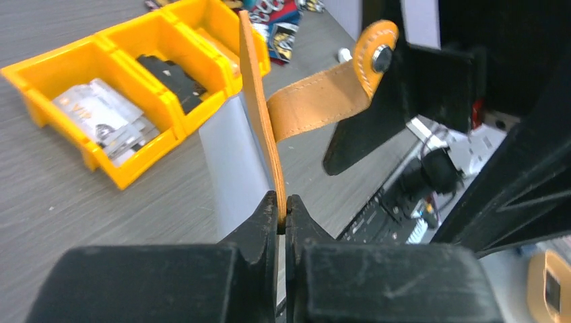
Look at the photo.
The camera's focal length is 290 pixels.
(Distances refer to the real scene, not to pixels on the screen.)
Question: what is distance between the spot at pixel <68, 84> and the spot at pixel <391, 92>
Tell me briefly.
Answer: Roughly 43 centimetres.

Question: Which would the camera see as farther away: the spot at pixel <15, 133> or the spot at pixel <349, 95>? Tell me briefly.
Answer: The spot at pixel <15, 133>, I'd say.

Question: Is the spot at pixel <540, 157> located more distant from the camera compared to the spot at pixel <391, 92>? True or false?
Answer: false

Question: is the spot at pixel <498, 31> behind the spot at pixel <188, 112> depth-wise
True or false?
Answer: false

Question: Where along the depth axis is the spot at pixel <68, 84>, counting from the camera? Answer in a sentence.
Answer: Its depth is about 39 centimetres.

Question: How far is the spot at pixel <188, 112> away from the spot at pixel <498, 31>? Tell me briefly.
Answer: Somewhere around 42 centimetres.

